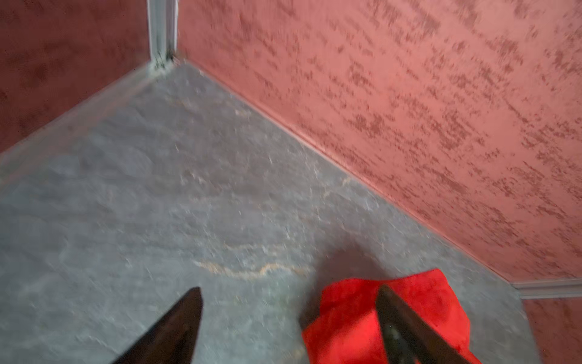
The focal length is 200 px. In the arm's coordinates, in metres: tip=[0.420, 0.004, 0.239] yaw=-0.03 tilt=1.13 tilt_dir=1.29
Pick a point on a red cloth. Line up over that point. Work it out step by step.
Red cloth: at (346, 315)
Where the gripper would land: (206, 320)
Gap right in the image ≈ 0.153 m
Gap up in the image ≈ 0.004 m
Image right, in the arm's axes = (cos(yaw), sin(yaw)) = (cos(-0.03), sin(-0.03)) = (1.000, -0.030)
Image up, in the arm's axes = (-sin(yaw), cos(yaw)) = (0.030, 1.000)
Move = gap right · image right + gap up · image up = 0.153 · (1.000, -0.030) + 0.004 · (0.030, 1.000) = (0.153, -0.001) m
New position = tip + move = (0.420, 0.004) + (0.153, -0.001) = (0.573, 0.003) m
Distance to move = √(0.153² + (-0.001)²) = 0.153 m
Lined up already (within 0.02 m)? 0.153 ≥ 0.02, so no
